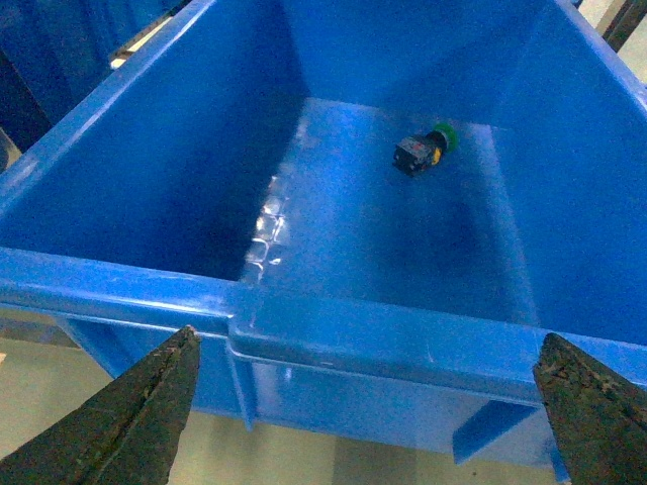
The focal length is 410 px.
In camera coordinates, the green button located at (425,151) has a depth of 452 millimetres.
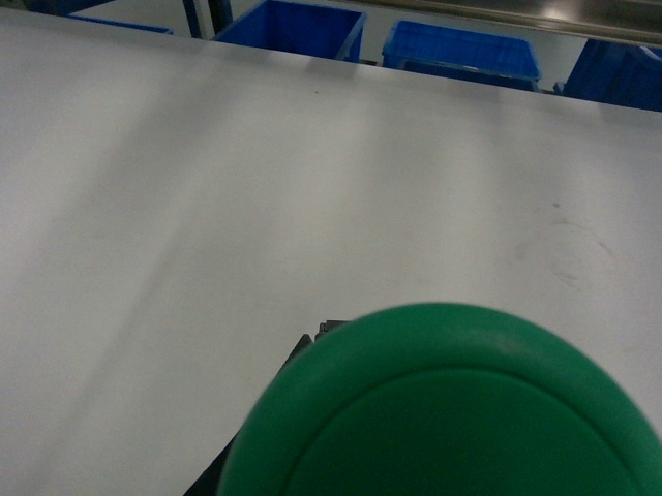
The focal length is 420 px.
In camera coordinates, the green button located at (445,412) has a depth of 62 millimetres.
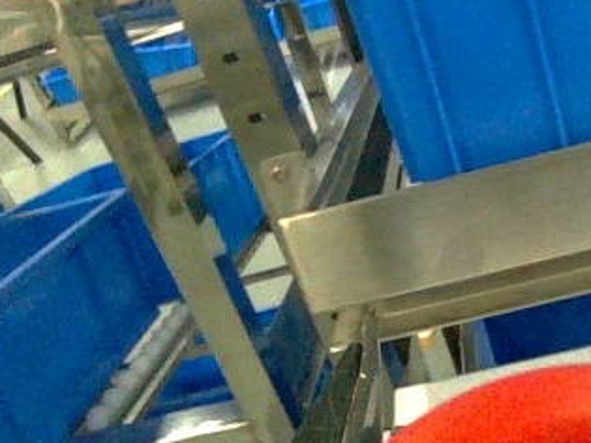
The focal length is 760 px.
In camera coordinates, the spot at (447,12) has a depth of 419 millimetres.
